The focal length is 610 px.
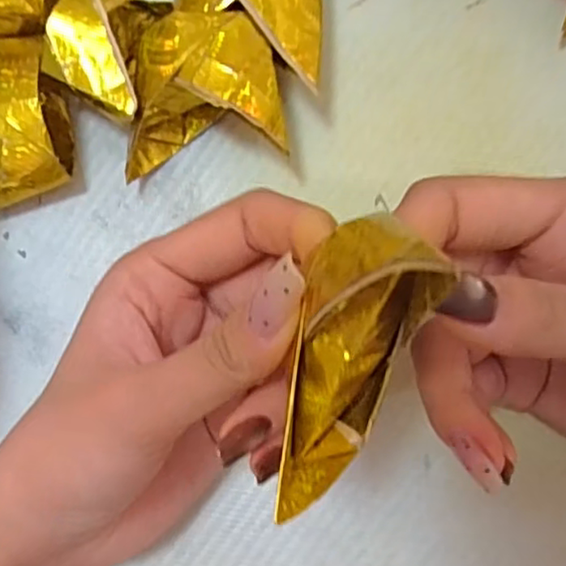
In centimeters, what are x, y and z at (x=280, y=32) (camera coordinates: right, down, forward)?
(-0.2, -7.7, 22.3)

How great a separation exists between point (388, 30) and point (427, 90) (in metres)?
0.026

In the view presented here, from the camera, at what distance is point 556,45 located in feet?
0.788

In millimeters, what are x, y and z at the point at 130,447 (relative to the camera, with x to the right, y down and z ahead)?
(-40, 44, 153)

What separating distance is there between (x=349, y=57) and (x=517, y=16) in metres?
0.058

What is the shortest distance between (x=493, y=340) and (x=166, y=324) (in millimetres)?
89

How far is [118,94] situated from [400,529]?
0.583 feet

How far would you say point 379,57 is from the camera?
24.3 centimetres

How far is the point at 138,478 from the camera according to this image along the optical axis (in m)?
0.156

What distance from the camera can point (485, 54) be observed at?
0.791 ft

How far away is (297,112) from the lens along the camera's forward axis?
0.243m

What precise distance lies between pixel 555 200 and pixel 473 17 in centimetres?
10.9

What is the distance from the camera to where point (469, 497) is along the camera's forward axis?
0.208m

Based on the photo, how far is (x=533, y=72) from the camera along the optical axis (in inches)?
9.40

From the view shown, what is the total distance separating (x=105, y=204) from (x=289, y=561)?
0.150 m

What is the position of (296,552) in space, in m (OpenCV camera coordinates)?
(0.005, 0.099, 0.209)

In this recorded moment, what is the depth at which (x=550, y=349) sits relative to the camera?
13.9 cm

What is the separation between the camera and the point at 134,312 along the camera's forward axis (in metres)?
0.172
